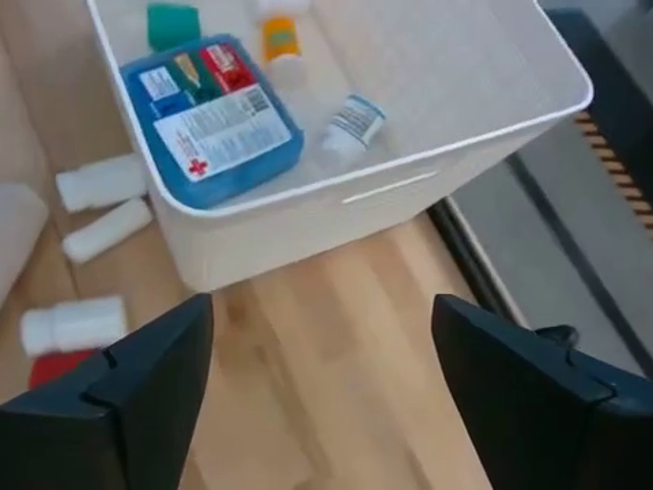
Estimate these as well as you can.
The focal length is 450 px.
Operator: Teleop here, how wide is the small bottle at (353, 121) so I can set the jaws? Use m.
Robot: 0.045 m
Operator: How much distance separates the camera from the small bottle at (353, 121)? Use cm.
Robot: 44.7 cm
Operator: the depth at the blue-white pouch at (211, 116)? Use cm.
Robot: 40.4 cm
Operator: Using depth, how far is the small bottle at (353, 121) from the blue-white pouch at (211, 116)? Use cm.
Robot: 14.1 cm
